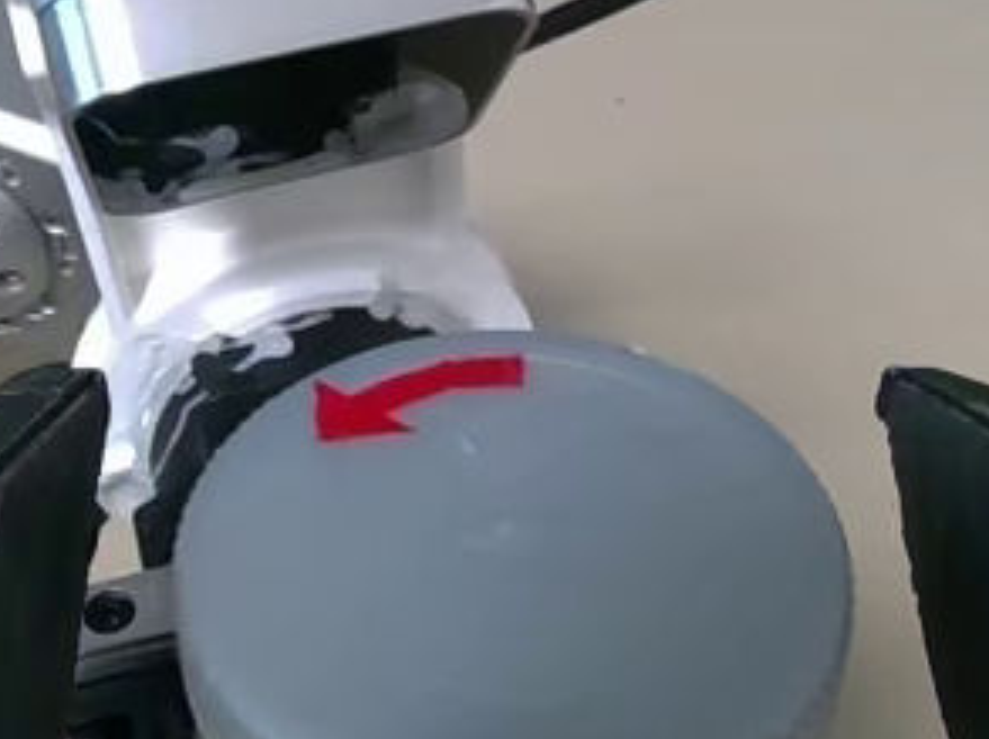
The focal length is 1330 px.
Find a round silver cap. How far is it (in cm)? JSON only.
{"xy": [518, 585], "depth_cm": 9.7}
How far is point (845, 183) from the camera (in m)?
0.456
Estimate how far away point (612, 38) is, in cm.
56.4
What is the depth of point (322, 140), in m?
0.148
